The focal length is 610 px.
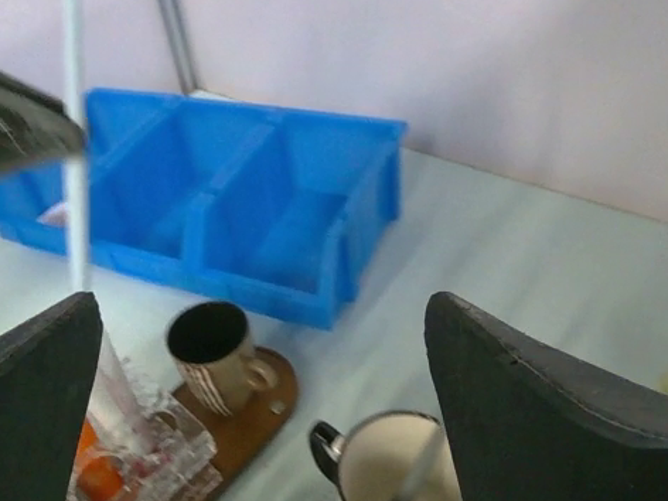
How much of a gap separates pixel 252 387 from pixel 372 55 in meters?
0.507

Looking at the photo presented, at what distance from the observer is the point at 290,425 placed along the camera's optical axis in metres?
0.525

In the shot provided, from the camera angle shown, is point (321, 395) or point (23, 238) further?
point (23, 238)

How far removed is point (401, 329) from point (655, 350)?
8.39 inches

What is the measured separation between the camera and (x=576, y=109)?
692 mm

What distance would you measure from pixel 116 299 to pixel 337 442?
34.9 centimetres

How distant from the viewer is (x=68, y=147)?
22.9cm

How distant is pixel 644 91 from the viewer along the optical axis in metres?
0.640

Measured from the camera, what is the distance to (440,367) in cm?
13.9

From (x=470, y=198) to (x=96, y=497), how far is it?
0.513 meters

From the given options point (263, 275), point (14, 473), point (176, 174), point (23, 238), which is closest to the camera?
point (14, 473)

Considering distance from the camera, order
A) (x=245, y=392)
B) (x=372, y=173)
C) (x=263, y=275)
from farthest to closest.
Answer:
(x=263, y=275) → (x=372, y=173) → (x=245, y=392)

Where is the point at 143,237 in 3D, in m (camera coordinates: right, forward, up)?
(-0.237, 0.735, 0.017)

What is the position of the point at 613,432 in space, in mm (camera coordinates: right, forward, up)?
(32, 74, -21)

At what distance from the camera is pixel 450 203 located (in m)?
0.725

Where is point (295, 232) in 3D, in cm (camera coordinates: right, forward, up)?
(-4.8, 71.6, 2.1)

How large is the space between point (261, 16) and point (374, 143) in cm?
32.6

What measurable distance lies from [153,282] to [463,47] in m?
0.449

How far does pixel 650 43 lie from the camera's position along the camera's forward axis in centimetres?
60.9

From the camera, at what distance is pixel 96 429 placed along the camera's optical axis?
41.3 centimetres

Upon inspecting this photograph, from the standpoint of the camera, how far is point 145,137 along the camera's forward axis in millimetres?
714

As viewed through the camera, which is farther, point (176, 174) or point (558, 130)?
point (176, 174)

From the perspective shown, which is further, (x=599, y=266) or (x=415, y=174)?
(x=415, y=174)
